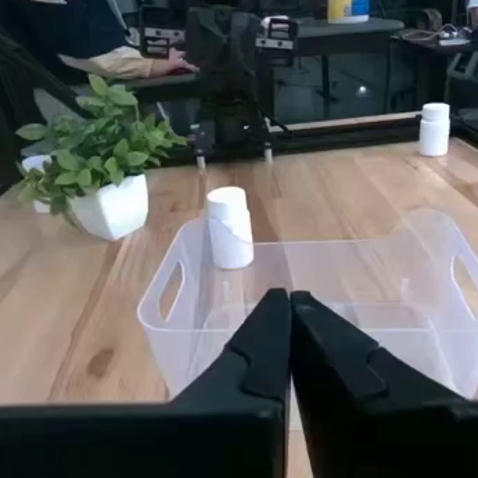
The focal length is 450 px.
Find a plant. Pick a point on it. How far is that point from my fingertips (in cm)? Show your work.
Where the fingertips would meet: at (296, 307), depth ≈ 10.9 cm
Plant: at (107, 144), depth ≈ 45.3 cm
Ahead = object depth - fingertip depth = 45.3 - 10.9 = 34.4 cm
Right of the fingertips ≈ -15.7 cm
Down from the fingertips ≈ -10.5 cm
Straight-line distance = √(ahead² + right² + down²) = √(34.4² + (-15.7)² + (-10.5)²) = 39.2 cm
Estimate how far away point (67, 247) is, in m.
0.512
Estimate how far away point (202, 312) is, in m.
0.377
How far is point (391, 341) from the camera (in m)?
0.233
